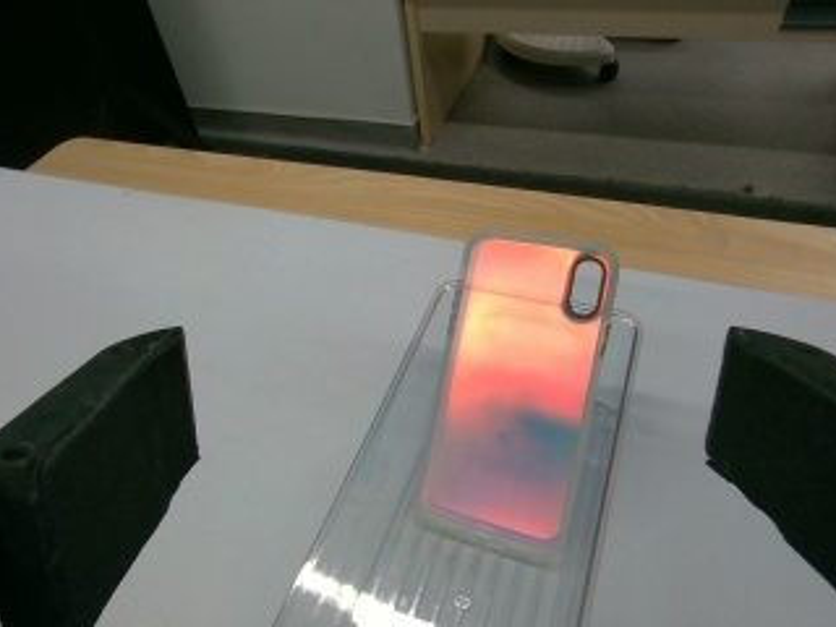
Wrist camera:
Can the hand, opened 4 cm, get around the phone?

No

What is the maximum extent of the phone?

The span of the phone along its longest direction is 14.9 cm.

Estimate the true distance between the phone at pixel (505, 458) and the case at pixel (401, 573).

A string stretched from the phone at pixel (505, 458) to the case at pixel (401, 573) would measure 7.4 cm.

